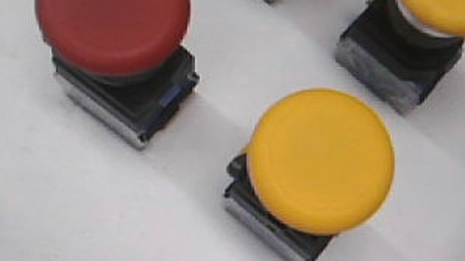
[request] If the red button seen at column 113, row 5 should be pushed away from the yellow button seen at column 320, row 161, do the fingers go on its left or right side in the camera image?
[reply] Right
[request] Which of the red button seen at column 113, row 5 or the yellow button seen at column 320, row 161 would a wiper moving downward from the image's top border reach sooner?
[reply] The red button
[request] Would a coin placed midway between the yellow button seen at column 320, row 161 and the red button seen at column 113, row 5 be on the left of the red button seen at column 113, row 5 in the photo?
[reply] No
